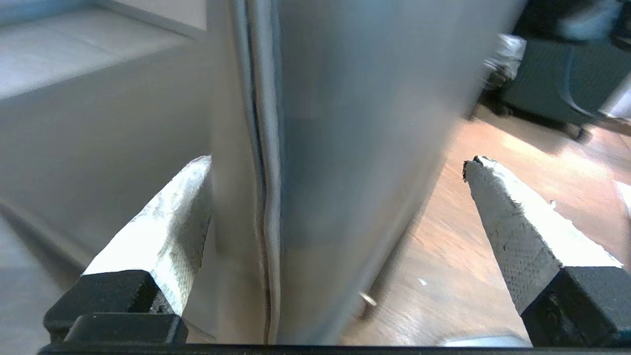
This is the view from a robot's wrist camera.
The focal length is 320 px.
If you stretched a string from the point at (532, 96) straight to the point at (487, 306), how long would it be?
117 centimetres.
Check: the point at (487, 306) nearer than 60 centimetres to camera? Yes or no?
No.
Give the depth of the point at (583, 156) relative to the camera.
154 centimetres.
